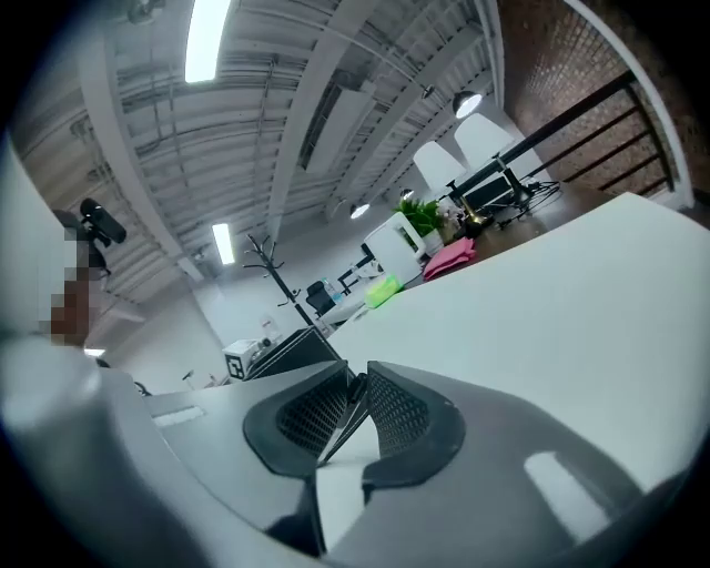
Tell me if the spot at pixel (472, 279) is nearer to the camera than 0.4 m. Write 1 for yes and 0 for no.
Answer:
1
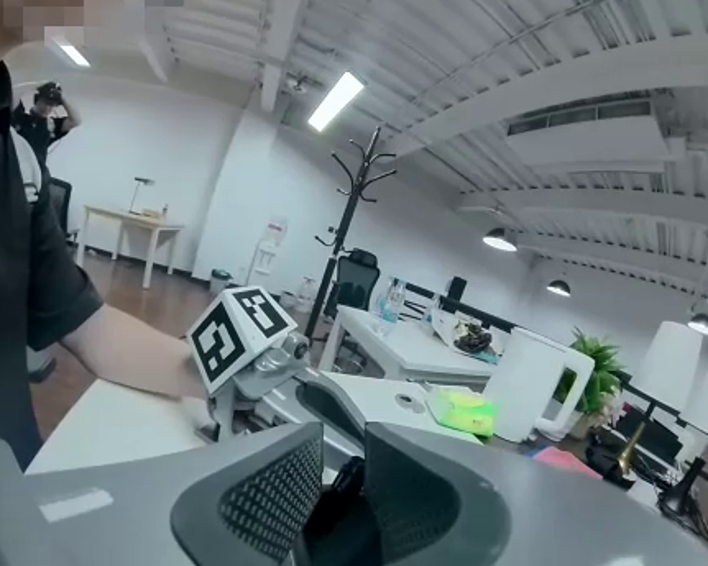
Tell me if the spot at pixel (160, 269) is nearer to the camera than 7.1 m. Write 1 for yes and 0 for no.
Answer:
1
